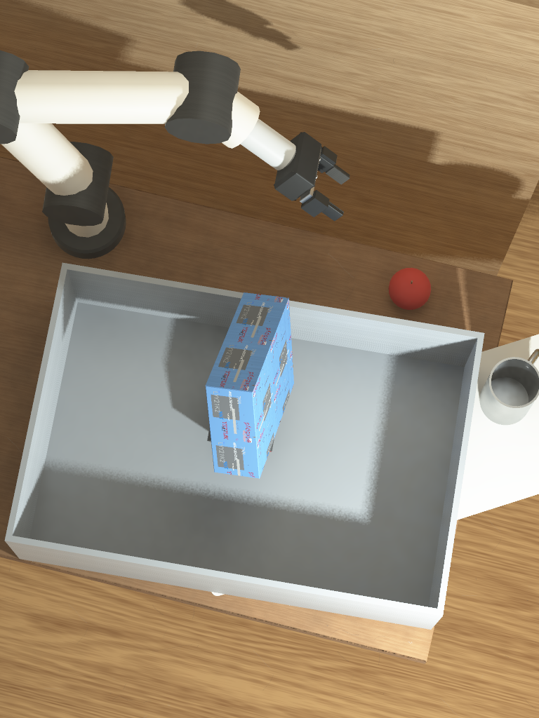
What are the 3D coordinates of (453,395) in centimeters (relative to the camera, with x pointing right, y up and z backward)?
(27.2, -5.4, -277.6)

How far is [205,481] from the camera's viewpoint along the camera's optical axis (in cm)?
274.1

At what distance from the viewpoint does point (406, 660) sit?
332.3 centimetres

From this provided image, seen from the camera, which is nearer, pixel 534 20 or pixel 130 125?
pixel 534 20

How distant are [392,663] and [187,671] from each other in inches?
14.23

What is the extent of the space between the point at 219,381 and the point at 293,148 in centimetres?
33.4

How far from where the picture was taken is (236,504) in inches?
107.59

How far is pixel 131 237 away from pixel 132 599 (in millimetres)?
796

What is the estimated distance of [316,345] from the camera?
2.793 metres

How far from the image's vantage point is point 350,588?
270.4cm

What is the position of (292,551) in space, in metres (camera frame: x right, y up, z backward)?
(0.033, -0.278, -2.717)

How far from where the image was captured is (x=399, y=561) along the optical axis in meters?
2.715

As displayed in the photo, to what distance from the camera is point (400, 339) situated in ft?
8.857

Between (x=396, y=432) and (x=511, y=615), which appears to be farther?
(x=511, y=615)

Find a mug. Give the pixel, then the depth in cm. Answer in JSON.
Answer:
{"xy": [510, 390], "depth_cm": 277.8}

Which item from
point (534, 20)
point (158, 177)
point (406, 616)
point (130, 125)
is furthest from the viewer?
point (158, 177)

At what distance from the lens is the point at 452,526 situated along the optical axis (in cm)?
255.9

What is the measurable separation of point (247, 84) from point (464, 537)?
38.26 inches
